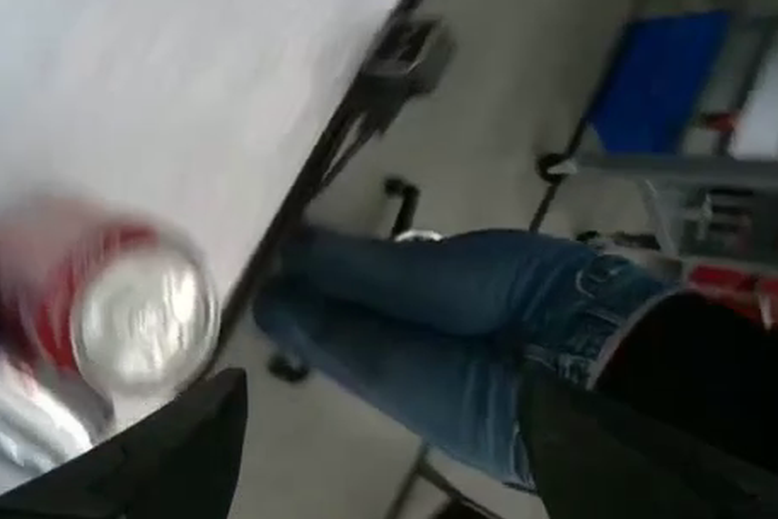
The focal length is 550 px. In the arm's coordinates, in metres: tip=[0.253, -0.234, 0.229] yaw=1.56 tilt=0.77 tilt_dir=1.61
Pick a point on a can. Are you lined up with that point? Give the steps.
Can: at (103, 287)
Going straight down, the gripper lands at: (137, 280)
Error right in the picture ≈ -0.012 m
Error up in the picture ≈ 0.000 m
Picture right, in the arm's axes = (cos(yaw), sin(yaw)) = (cos(1.56), sin(1.56)) = (0.011, 1.000)
Picture up, in the arm's axes = (-sin(yaw), cos(yaw)) = (-1.000, 0.011)
Move = error right * picture right + error up * picture up = -0.012 * (0.011, 1.000) + 0.000 * (-1.000, 0.011) = (0.000, -0.012) m
Goal = tip + move = (0.253, -0.234) + (0.000, -0.012) = (0.253, -0.246) m
Distance to move = sqrt(0.000^2 + (-0.012)^2) = 0.012 m
Lined up (within 0.02 m)? 0.012 < 0.02, so yes
